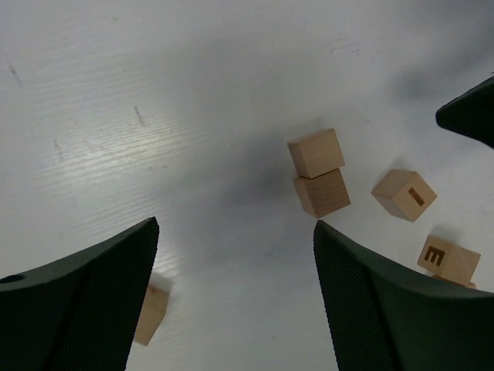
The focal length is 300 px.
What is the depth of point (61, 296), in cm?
7.3
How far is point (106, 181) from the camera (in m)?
0.23
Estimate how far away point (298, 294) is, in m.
0.27
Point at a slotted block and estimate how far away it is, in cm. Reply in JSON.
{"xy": [153, 311], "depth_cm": 21.9}
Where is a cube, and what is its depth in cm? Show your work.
Location: (323, 195)
Edges: (300, 200), (344, 185)
Apparent size = √((344 − 300)² + (200 − 185)²) = 46 px
Physical size ≈ 3.6 cm
Distance = focal length × physical size / apparent size = 300 × 3.6 / 46 = 23.5 cm
